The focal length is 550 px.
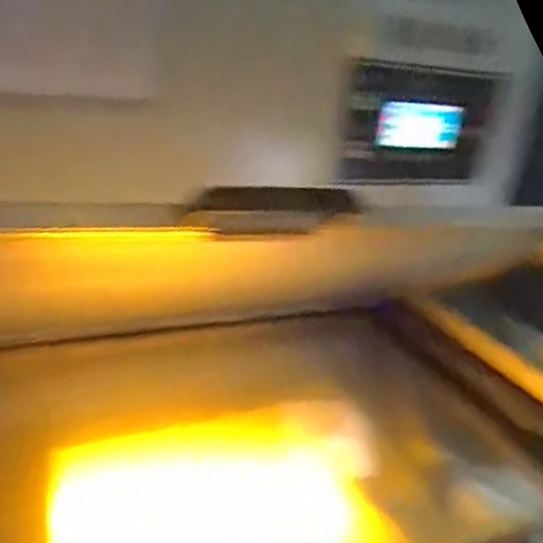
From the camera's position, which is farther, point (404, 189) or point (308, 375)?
point (308, 375)

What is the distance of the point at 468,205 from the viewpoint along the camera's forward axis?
1.469 metres

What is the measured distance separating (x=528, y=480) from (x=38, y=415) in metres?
1.175

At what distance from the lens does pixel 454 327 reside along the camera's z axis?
1476mm

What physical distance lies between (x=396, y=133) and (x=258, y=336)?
2.058ft

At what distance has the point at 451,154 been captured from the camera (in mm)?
1292

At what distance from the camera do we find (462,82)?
1.174 meters

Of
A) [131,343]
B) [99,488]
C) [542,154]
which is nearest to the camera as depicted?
[99,488]

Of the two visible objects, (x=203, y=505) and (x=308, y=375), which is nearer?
(x=203, y=505)

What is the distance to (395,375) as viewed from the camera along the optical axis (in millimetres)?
1515

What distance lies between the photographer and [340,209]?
2.007 feet

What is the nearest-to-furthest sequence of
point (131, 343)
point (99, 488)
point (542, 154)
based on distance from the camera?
point (99, 488), point (131, 343), point (542, 154)

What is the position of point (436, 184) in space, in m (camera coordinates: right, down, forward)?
(0.401, -0.212, 1.339)

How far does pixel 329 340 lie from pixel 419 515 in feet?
1.565

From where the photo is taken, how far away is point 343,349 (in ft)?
4.968

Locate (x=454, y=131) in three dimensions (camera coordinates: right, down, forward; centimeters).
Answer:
(41.3, -31.6, 124.9)

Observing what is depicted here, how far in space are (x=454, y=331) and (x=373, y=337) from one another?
21.5cm

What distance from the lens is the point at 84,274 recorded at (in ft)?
2.836

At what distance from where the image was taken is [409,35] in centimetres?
107.9

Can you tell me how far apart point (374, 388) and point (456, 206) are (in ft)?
1.759

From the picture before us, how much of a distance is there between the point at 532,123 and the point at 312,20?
2.220 feet

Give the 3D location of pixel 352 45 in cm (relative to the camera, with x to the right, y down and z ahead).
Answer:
(20.2, -56.3, 137.4)
